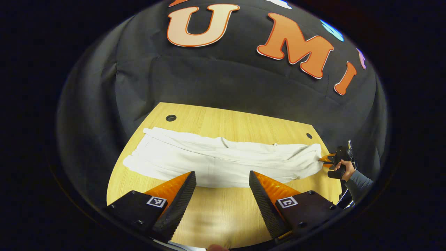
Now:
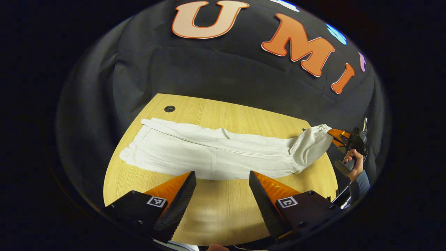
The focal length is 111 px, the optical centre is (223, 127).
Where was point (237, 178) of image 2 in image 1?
[235, 186]
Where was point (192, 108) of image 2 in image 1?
[193, 117]
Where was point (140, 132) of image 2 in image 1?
[143, 141]
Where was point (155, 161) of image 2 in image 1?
[156, 168]
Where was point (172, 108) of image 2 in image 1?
[174, 117]
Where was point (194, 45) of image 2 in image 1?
[190, 54]
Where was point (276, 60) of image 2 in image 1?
[273, 64]
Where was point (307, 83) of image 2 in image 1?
[308, 86]
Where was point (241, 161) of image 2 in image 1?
[239, 170]
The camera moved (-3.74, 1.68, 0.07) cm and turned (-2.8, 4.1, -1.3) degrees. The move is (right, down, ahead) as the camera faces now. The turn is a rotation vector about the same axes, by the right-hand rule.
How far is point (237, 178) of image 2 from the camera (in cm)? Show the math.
Same point in image 1: (235, 186)
Lens distortion: too large to triangulate
Estimated depth ≈ 31.9 cm
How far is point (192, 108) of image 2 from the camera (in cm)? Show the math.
Same point in image 1: (193, 117)
Lens distortion: small
With the camera's turn undone = (193, 117) rotated by (2.8, -4.1, 1.3) degrees = (184, 110)
Parallax in x = 184 - 192 = -8 px, too small to triangulate
Estimated depth ≈ 53.8 cm
